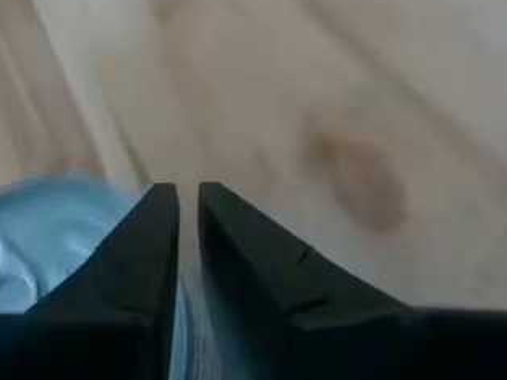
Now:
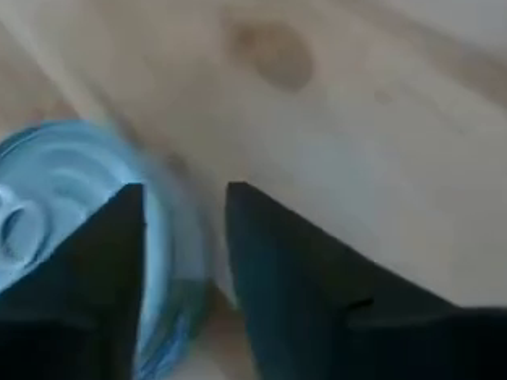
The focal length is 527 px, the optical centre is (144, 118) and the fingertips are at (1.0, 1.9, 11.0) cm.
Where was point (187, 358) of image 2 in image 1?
out of view
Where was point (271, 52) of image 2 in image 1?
[355, 177]
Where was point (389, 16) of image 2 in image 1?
out of view
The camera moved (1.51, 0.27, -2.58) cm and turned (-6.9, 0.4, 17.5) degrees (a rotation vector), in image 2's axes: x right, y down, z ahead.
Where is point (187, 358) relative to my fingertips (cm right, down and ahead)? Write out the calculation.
In image 1: out of view, so can't triangulate
Depth ≈ 15.5 cm
Right of the camera = (x - centre x) × depth / focal length = (187 - 144) × 15.5 / 527 = 1.3 cm
Down from the camera = (y - centre y) × depth / focal length = (358 - 118) × 15.5 / 527 = 7.1 cm
From the fingertips = (right, down, depth) - fingertips = (1.3, 7.1, 15.5) - (1.0, 1.9, 11.0) = (0.3, 5.2, 4.5) cm
Would the fingertips close on that exact spot? no
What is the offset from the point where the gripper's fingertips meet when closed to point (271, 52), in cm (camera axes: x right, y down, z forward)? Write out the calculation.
In image 1: (355, 177)
Lens distortion: small
Without the rotation = (355, 177) rotated by (6.9, -0.4, -17.5) degrees = (349, 49)
Parallax in x = 349 - 271 = 78 px
Pixels from centre = 349 - 144 = 205 px
Depth = (focal length × move right - pixels from centre × move ahead) / parallax = (527 × 1.51 - 205 × (-2.58)) / 78 = (795.77 - (-528.9)) / 78 = 1324.67 / 78 = 17.0 cm
Right of the camera = (x - centre x) × depth / focal length = (271 - 144) × 17.0 / 527 = 4.1 cm
Down from the camera = (y - centre y) × depth / focal length = (52 - 118) × 17.0 / 527 = -2.1 cm
From the fingertips = (right, down, depth) - fingertips = (4.1, -2.1, 17.0) - (1.0, 1.9, 11.0) = (3.1, -4.0, 6.0) cm
Would the fingertips close on that exact spot? no
